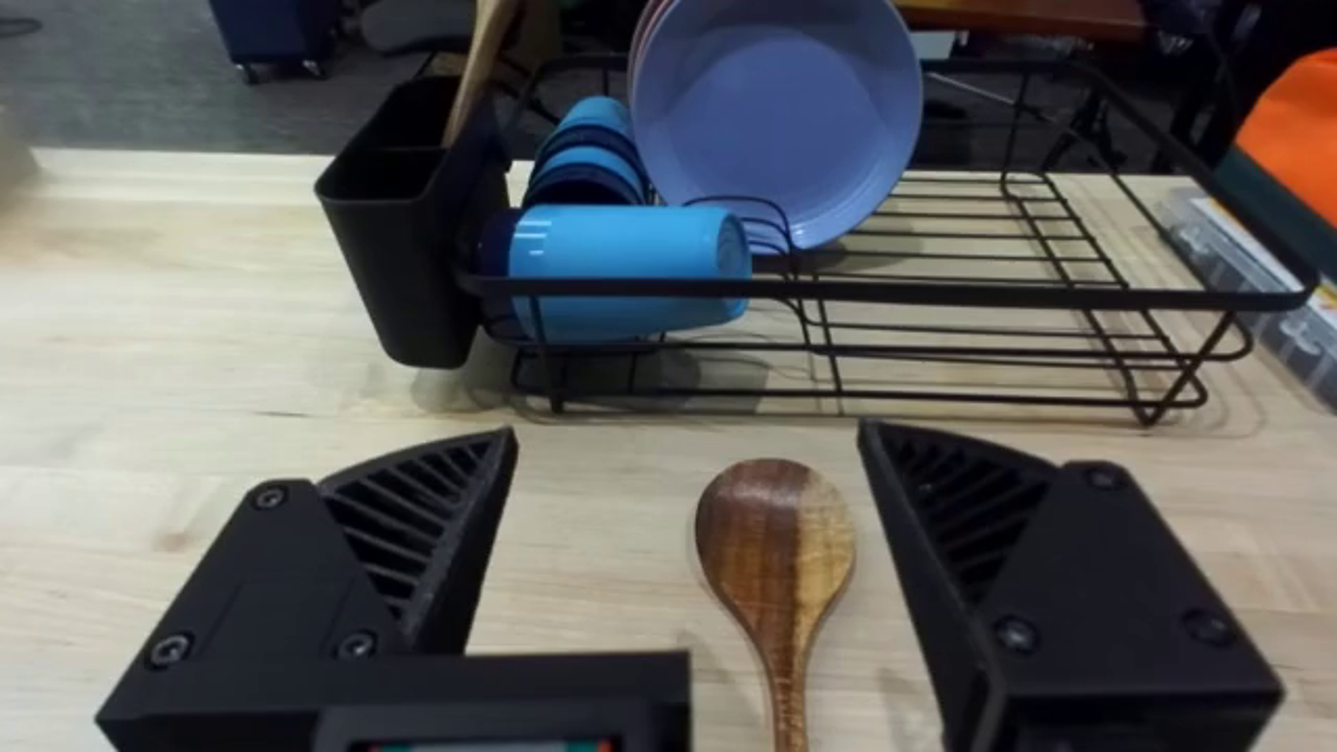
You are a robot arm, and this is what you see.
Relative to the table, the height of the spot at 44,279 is 0.0 cm.
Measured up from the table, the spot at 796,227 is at 3.2 cm.
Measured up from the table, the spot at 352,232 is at 11.7 cm.
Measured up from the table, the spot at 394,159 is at 11.7 cm.
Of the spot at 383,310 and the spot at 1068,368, the spot at 383,310 is higher.
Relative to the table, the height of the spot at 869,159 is 7.3 cm.
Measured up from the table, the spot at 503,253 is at 9.0 cm.
